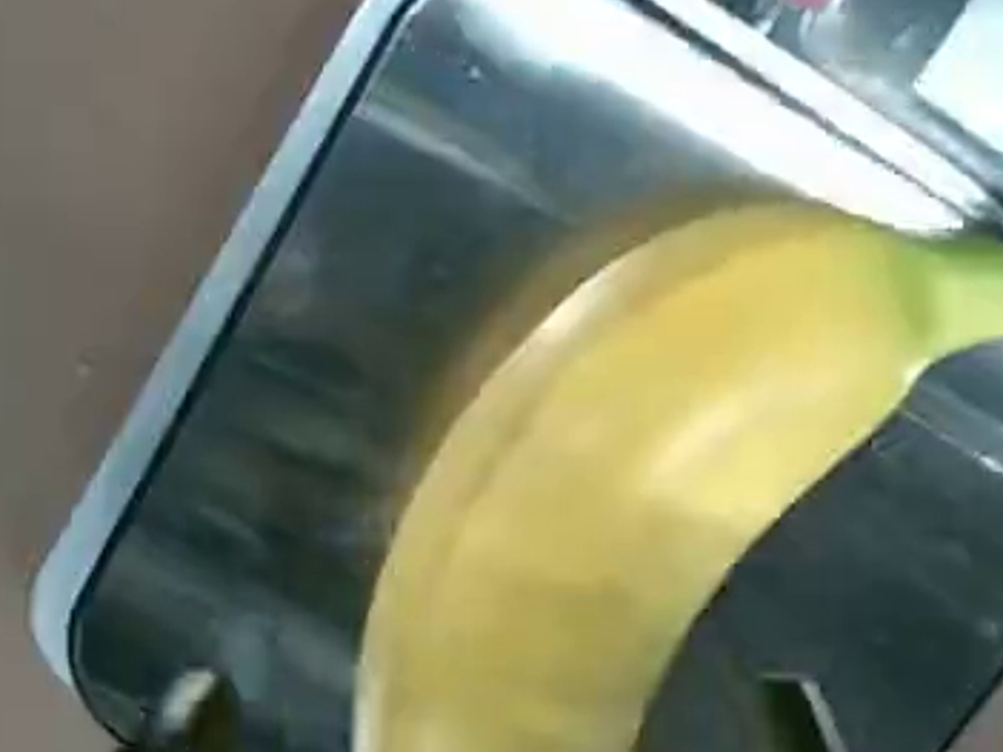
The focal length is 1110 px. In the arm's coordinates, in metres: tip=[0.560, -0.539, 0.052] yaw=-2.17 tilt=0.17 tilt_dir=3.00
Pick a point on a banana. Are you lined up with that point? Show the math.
Banana: pixel (581, 593)
Where the gripper would land: (497, 710)
Offset right in the picture ≈ 0.011 m
Offset up in the picture ≈ 0.019 m
Picture right, in the arm's axes = (cos(yaw), sin(yaw)) = (cos(-2.17), sin(-2.17)) = (-0.564, -0.826)
Picture up, in the arm's axes = (-sin(yaw), cos(yaw)) = (0.826, -0.564)
Move = offset right * picture right + offset up * picture up = 0.011 * (-0.564, -0.826) + 0.019 * (0.826, -0.564) = (0.009, -0.020) m
Target = tip + move = (0.560, -0.539) + (0.009, -0.020) = (0.569, -0.559) m
Length of the move = sqrt(0.009^2 + (-0.020)^2) = 0.022 m
Lined up (within 0.02 m)? 0.022 >= 0.02, so no
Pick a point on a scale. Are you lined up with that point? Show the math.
Scale: pixel (352, 364)
Where the gripper would land: (497, 710)
Offset right in the picture ≈ -0.021 m
Offset up in the picture ≈ 0.041 m
Picture right, in the arm's axes = (cos(yaw), sin(yaw)) = (cos(-2.17), sin(-2.17)) = (-0.564, -0.826)
Picture up, in the arm's axes = (-sin(yaw), cos(yaw)) = (0.826, -0.564)
Move = offset right * picture right + offset up * picture up = -0.021 * (-0.564, -0.826) + 0.041 * (0.826, -0.564) = (0.046, -0.006) m
Target = tip + move = (0.560, -0.539) + (0.046, -0.006) = (0.606, -0.545) m
Length of the move = sqrt(0.046^2 + (-0.006)^2) = 0.046 m
Lined up (within 0.02 m)? 0.046 >= 0.02, so no
